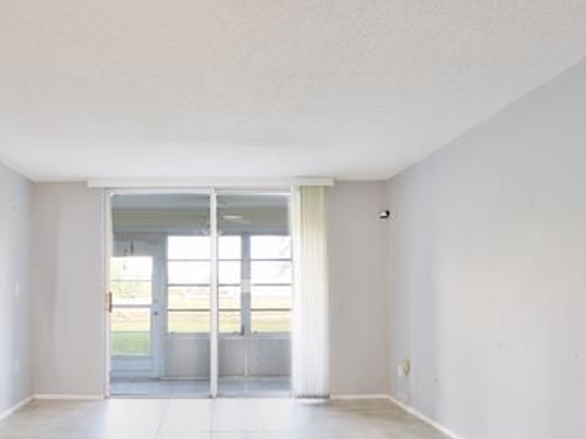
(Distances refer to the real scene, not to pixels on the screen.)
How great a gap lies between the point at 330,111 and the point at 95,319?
11.4ft

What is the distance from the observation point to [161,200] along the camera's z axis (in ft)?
19.2

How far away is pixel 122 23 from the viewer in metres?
2.30

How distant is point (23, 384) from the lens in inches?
193

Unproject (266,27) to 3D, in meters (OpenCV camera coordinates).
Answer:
(-0.14, -0.85, 2.45)

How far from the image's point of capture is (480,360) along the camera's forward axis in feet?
13.1

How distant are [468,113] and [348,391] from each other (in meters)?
3.27

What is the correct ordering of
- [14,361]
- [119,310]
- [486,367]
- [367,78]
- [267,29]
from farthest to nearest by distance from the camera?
[119,310] > [14,361] > [486,367] > [367,78] > [267,29]

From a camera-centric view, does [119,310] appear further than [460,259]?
Yes

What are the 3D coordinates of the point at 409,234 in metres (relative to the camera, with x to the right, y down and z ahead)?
(1.11, 0.18, 5.42)

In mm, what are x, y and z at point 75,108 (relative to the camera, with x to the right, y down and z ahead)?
(-1434, -723, 3295)

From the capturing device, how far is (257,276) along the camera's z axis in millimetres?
5896

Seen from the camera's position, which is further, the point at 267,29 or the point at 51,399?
the point at 51,399

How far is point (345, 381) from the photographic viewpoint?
5755 millimetres

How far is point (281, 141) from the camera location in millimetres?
4327

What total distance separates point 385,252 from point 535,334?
2668 millimetres

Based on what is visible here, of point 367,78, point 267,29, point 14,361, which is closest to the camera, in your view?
point 267,29

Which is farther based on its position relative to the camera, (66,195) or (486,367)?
(66,195)

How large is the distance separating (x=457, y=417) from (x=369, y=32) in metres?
3.13

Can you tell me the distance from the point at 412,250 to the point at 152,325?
3.03m

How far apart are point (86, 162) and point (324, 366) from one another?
3254 millimetres

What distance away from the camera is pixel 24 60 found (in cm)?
258

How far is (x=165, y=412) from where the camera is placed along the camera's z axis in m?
4.77
